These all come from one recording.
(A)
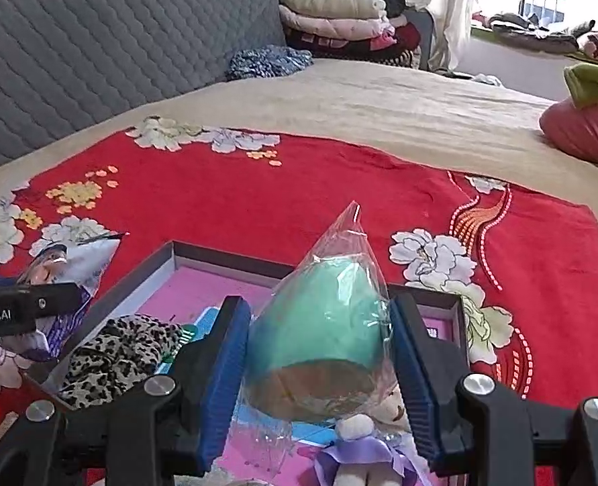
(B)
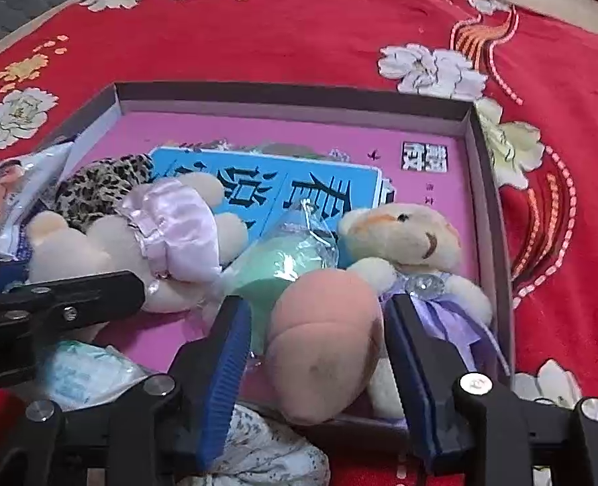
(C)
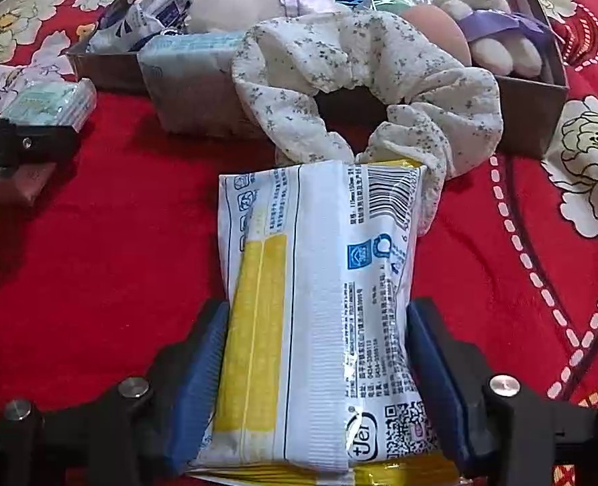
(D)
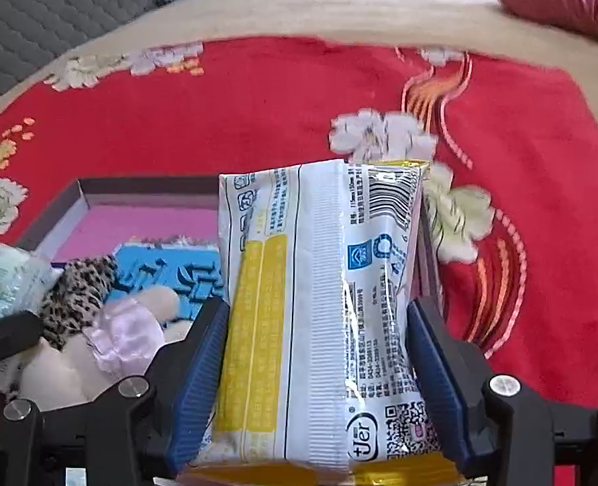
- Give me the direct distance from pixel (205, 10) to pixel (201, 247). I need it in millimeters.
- 819 mm
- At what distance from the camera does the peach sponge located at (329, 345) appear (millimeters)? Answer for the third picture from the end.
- 104 mm
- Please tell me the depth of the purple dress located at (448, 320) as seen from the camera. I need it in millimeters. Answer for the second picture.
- 134 mm
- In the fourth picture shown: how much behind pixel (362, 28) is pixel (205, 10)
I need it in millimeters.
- 202 mm
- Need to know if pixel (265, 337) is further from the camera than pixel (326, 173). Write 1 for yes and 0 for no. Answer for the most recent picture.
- 0
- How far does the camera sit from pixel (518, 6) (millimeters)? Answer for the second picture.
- 441 mm
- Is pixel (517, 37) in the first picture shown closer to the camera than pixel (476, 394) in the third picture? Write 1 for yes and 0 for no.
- 0
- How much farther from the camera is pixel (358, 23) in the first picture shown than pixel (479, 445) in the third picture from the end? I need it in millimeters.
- 1584 mm
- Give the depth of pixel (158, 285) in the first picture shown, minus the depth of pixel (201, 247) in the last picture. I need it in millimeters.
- 104 mm
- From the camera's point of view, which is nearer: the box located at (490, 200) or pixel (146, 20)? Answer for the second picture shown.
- the box located at (490, 200)
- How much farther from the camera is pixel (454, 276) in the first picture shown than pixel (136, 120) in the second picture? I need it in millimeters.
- 109 mm
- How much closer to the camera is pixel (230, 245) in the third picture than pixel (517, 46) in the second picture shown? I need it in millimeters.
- 240 mm
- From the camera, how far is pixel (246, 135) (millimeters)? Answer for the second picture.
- 293 mm
